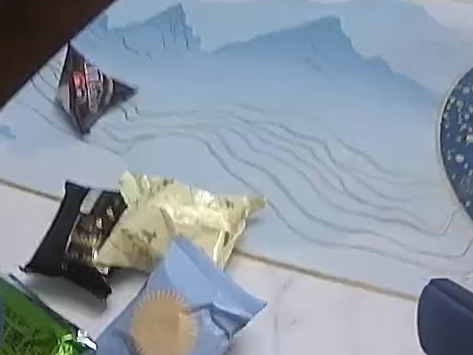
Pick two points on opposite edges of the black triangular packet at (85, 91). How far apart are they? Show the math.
Physical span: about 4.1 cm
Endpoints: (66, 118), (101, 70)
Span in the image = sqrt((101 - 66)^2 + (118 - 70)^2) = 59 px
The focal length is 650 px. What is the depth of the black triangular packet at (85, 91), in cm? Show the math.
Depth = focal length * physical span / span in the image = 650 * 4.1 / 59 = 45.2 cm
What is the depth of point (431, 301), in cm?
11.7
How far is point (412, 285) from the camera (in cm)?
31.4
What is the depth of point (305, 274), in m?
0.331
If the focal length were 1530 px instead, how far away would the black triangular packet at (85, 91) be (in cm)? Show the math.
Depth = focal length * physical span / span in the image = 1530 * 4.1 / 59 = 106.3 cm
